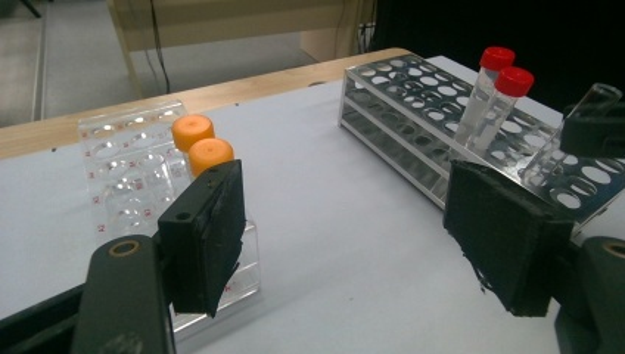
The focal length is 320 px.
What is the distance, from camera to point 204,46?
7.351ft

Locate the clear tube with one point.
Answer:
(549, 154)

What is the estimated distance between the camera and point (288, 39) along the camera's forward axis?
8.042 ft

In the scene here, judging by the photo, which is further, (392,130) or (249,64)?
(249,64)

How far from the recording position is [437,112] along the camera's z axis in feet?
0.95

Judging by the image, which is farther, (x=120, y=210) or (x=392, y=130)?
(x=392, y=130)

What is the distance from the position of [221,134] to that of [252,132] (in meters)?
0.04

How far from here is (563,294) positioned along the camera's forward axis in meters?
0.07

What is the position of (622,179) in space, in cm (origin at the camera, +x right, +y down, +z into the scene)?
(22.8, 0.2, 23.4)

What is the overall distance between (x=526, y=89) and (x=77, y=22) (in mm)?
3226

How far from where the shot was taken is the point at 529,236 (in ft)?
0.23

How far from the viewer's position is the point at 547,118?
0.43 metres

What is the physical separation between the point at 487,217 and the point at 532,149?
0.21 m

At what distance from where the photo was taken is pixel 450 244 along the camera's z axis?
0.889 ft

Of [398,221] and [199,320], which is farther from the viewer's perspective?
[398,221]

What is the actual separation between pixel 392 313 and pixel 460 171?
160mm

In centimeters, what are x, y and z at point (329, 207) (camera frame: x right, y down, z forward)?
(1.6, 2.7, 29.2)

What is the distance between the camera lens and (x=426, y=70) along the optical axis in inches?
14.02
